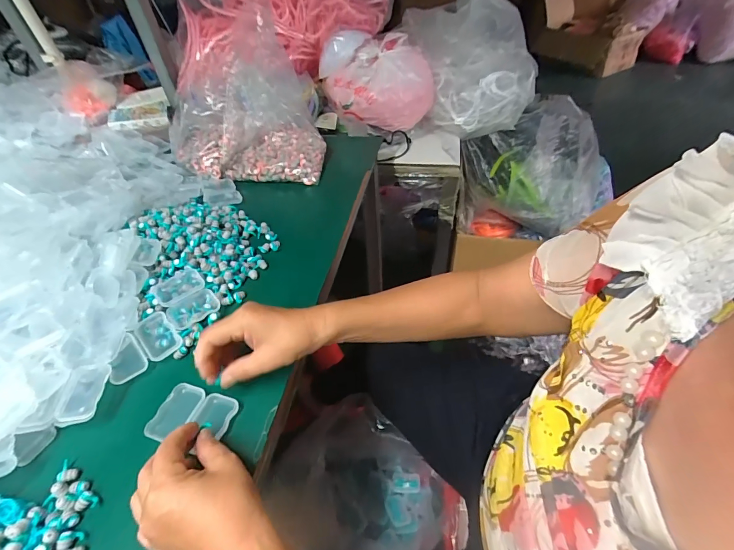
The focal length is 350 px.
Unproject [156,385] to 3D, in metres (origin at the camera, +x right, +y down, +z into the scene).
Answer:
(-0.236, 0.124, 0.396)

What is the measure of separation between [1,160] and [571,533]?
825 mm

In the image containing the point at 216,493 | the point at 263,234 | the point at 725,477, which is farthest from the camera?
the point at 263,234

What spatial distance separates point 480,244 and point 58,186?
91.2cm

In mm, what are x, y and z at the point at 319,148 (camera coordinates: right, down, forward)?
(-93, -246, 686)

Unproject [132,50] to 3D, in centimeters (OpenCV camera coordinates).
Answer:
(-106.8, -102.6, 161.1)

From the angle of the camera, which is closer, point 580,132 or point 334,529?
point 334,529

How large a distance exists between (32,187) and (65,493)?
47.7cm

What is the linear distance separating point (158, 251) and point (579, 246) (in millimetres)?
489

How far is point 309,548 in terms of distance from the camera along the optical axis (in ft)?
2.059

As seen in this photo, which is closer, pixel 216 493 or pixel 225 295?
pixel 216 493

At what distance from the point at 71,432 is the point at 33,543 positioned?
0.099 meters

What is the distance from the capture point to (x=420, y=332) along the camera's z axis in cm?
39.4

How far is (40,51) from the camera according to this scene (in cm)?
78.8

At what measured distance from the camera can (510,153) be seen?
86.7cm

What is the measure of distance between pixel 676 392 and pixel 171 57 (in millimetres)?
973

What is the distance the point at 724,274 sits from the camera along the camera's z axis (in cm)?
18.3

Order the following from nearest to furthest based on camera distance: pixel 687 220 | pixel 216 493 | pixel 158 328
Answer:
1. pixel 687 220
2. pixel 216 493
3. pixel 158 328

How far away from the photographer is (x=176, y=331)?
40.9 cm

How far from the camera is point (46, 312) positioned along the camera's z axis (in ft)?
1.203

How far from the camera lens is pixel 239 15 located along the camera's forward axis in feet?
2.461

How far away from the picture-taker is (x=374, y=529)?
2.178 ft
